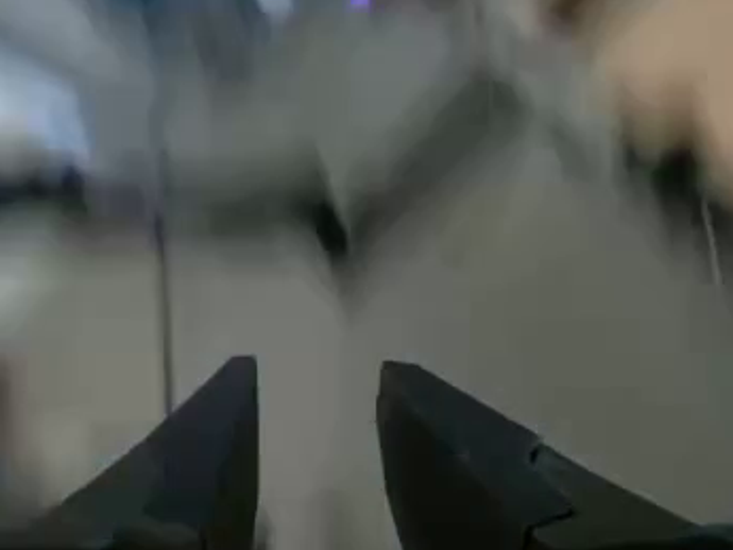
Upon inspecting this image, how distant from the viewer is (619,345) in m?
0.479

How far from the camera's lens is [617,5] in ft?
2.033

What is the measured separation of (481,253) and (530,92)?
14.1 cm

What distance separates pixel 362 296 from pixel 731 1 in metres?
0.386

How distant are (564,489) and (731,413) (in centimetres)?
38.4

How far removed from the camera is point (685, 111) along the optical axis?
0.515 metres

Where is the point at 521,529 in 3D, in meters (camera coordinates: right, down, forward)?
(0.014, 0.023, 0.065)

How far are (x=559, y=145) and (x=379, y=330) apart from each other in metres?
0.228

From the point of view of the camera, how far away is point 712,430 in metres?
0.413

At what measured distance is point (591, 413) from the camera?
477 millimetres

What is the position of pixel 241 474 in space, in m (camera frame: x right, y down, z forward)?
(-0.014, 0.022, 0.076)

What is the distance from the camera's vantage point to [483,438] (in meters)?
0.080

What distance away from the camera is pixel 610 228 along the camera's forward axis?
520mm

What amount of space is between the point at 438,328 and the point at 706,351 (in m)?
0.226

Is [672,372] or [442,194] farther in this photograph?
[442,194]

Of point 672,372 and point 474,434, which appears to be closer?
point 474,434

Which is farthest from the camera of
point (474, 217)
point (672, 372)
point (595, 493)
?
point (474, 217)

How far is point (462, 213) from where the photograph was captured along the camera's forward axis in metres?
0.651

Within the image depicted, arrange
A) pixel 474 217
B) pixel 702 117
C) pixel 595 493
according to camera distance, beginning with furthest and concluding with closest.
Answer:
1. pixel 474 217
2. pixel 702 117
3. pixel 595 493

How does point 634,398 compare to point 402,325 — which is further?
point 402,325

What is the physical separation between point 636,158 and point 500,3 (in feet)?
0.845

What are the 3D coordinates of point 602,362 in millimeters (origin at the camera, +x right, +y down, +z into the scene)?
(153, 57, 486)

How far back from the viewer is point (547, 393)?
0.507 meters
